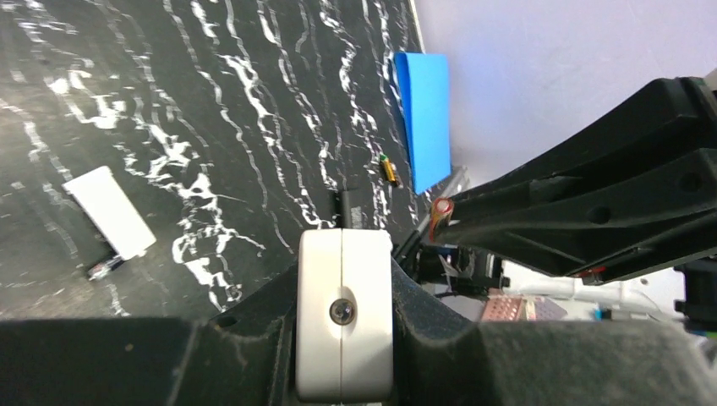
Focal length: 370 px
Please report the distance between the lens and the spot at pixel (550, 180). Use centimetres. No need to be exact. 18
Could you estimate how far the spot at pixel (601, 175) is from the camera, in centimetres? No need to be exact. 18
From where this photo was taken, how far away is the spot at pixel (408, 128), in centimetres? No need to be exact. 59
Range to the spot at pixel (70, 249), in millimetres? 231
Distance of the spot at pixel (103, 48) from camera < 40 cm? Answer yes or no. yes
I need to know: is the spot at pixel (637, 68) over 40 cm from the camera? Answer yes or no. yes
